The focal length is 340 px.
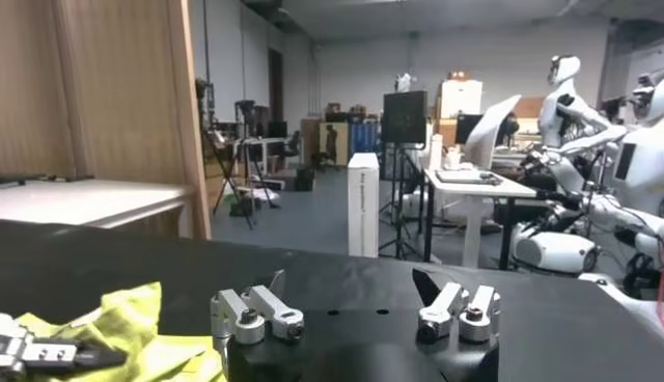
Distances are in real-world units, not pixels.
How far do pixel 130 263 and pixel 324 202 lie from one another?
4060 millimetres

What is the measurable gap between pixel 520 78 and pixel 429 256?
682.3 centimetres

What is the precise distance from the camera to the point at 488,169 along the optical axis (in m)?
2.25

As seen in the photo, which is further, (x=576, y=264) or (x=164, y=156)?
(x=576, y=264)

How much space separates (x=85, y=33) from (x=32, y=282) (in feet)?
5.06

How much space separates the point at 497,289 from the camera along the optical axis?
52.6 centimetres

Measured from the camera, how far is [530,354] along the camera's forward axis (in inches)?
14.86

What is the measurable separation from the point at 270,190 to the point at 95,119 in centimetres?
361.5

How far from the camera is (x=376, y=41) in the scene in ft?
24.52

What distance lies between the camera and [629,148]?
1.53 metres

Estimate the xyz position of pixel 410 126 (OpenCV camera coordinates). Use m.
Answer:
(0.491, -0.454, 2.187)

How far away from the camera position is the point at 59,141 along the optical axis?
2.01m

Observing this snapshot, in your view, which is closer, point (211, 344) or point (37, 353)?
point (37, 353)

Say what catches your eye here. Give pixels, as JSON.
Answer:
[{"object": "shirt", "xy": [130, 321]}]

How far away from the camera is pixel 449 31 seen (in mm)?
7352

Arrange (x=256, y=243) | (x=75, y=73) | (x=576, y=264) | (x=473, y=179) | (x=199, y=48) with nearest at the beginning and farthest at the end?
(x=473, y=179)
(x=75, y=73)
(x=576, y=264)
(x=256, y=243)
(x=199, y=48)

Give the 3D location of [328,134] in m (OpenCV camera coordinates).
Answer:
(-0.118, -1.392, 7.616)

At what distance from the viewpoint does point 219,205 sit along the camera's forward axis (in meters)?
4.17
